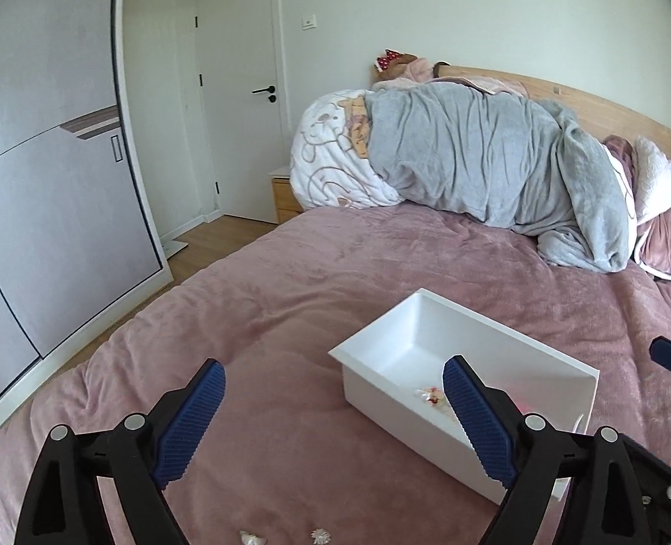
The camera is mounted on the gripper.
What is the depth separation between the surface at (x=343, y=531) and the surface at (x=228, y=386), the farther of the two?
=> 6.0 inches
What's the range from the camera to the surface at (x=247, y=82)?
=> 65.9 inches
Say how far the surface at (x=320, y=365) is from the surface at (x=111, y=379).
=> 12.6 inches
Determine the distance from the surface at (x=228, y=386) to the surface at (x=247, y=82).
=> 78.8 inches
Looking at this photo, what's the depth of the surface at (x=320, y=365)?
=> 16.3 inches
